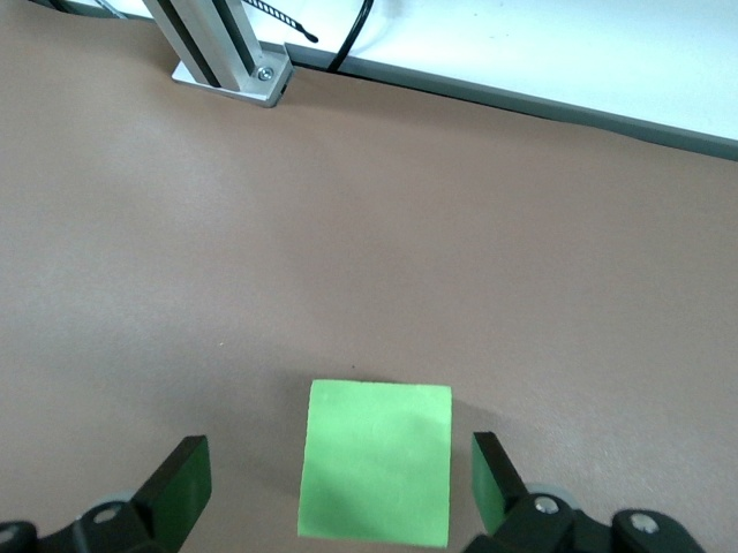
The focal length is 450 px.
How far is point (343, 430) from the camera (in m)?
0.177
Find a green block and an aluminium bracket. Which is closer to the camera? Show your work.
Green block: pixel (376, 476), depth: about 16.9 cm
Aluminium bracket: pixel (226, 58), depth: about 28.6 cm
Compare the depths: 16.9 < 28.6
Closer: green block
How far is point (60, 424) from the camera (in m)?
0.259
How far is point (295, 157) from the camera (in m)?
0.299
